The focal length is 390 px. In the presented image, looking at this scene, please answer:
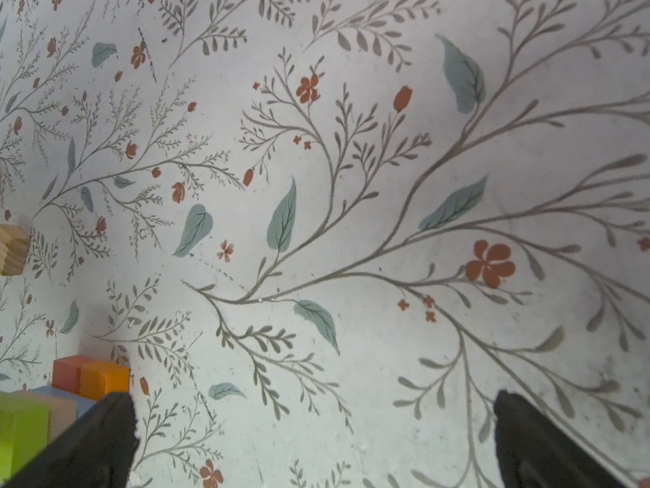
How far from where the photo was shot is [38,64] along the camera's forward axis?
1.024 ft

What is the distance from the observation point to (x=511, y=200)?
13.4 centimetres

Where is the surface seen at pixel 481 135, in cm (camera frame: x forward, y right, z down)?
(13.9, 5.7, -3.8)

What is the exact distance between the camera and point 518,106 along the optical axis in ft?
0.434

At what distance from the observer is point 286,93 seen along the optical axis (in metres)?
0.182

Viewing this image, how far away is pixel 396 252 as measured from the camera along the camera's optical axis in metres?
0.154

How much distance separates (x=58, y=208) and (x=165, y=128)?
12.7 centimetres

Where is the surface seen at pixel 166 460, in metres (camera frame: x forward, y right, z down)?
(0.218, -0.085, 0.107)

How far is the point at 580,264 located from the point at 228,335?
0.153 metres

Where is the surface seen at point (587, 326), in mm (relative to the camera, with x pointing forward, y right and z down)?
(125, 81, 23)

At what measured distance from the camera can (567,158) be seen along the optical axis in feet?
0.413

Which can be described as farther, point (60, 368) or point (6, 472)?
point (60, 368)

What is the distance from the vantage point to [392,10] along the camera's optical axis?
0.155 metres

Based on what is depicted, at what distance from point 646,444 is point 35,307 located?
0.360 meters

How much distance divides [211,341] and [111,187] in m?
0.128

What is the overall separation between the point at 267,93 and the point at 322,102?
3.5cm

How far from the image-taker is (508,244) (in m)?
0.135

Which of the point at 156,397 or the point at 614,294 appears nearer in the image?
the point at 614,294

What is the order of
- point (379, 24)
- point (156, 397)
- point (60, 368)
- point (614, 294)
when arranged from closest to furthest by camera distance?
point (614, 294) < point (379, 24) < point (156, 397) < point (60, 368)

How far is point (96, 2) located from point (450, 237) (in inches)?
12.09

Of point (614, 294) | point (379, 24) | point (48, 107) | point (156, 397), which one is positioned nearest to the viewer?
point (614, 294)

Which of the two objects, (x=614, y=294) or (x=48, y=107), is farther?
(x=48, y=107)

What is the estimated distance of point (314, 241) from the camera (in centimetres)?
17.3
